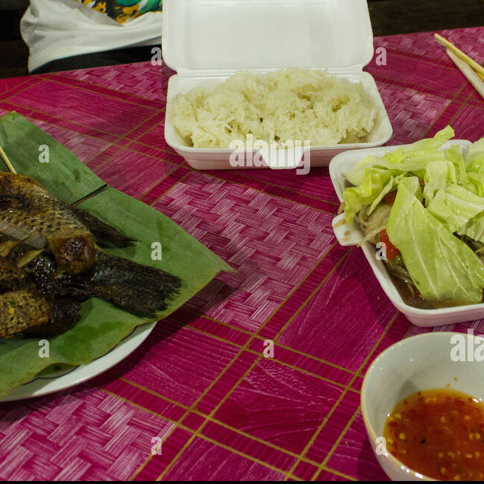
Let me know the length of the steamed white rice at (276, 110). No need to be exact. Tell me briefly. Looks like 17 centimetres.
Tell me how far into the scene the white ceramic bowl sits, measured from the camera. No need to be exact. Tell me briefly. Roughly 60 centimetres.
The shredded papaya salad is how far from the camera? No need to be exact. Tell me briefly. Estimated at 67 centimetres.
